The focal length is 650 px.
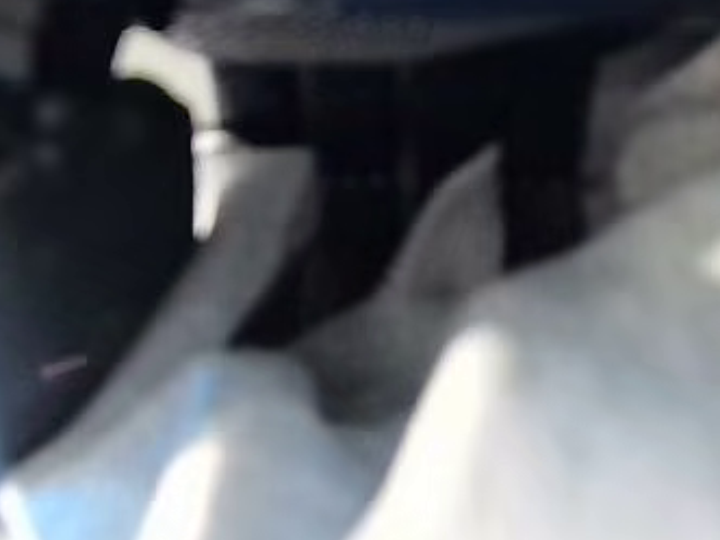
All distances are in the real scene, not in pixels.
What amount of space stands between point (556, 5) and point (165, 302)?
5.2 cm

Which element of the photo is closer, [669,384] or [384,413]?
[669,384]

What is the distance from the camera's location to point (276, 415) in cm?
6.6

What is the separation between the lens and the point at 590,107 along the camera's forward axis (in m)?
0.072

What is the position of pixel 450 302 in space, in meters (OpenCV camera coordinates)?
(0.010, 0.004, 0.073)

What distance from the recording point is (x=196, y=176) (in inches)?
3.10

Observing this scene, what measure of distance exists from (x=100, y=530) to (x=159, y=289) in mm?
25

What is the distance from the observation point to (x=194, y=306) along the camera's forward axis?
0.076 metres

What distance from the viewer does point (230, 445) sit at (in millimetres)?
64

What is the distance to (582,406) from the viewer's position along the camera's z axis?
5.1 centimetres

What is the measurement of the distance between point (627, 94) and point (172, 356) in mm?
58

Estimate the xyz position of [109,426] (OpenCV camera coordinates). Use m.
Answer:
(-0.025, 0.016, 0.072)

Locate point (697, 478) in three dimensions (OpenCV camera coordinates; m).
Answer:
(0.024, 0.015, 0.047)

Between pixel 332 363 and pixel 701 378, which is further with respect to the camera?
pixel 332 363

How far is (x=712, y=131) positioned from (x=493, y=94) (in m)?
0.024

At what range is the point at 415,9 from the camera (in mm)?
59

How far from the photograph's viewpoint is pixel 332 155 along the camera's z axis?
8.3 centimetres

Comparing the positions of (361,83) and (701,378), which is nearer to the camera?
(701,378)

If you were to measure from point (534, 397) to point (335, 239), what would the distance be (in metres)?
0.041

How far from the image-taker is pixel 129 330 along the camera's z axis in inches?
3.01
